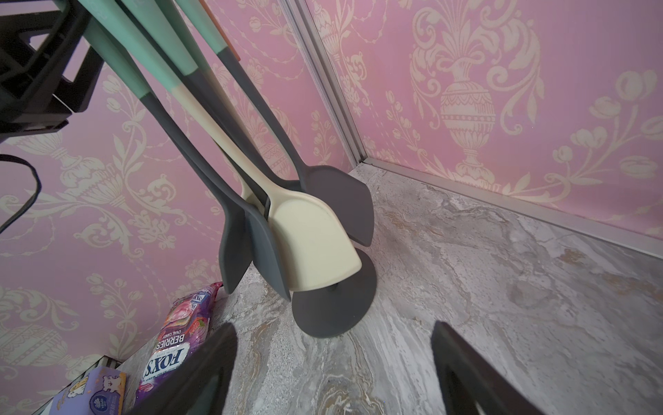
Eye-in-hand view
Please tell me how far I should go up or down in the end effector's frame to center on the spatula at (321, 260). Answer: Down by 5.4 cm
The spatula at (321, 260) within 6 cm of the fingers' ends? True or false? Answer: False
